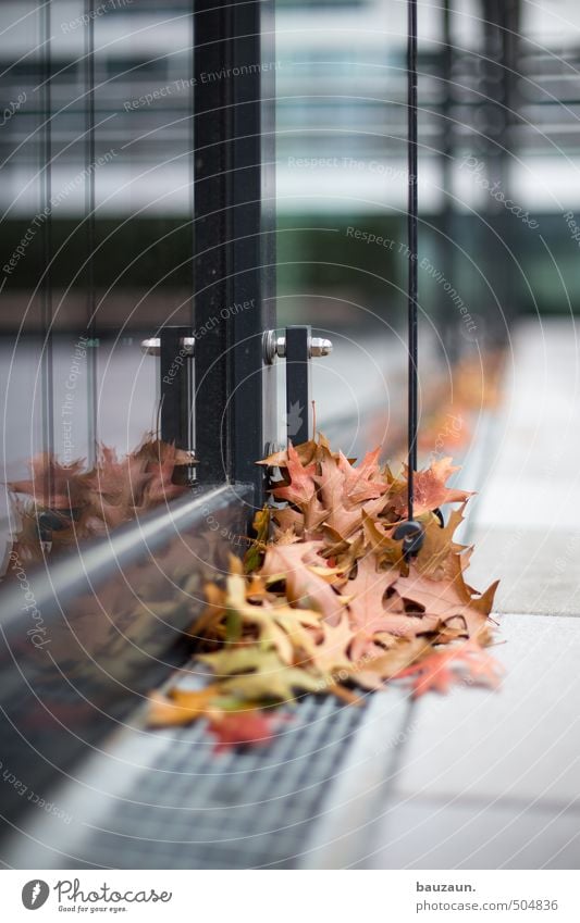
distance from the metal drainage grate located at (227, 797) to the pile of autumn leaves located at (335, 599): 0.3 m.
